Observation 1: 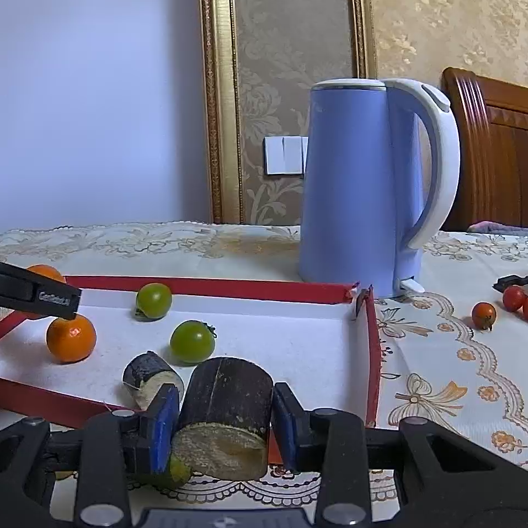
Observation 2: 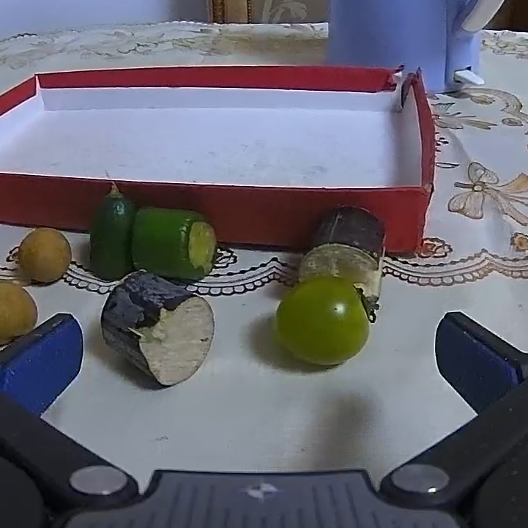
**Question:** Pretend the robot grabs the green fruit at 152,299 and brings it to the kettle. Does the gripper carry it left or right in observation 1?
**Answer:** right

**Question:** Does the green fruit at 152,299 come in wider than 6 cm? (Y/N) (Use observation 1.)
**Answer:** N

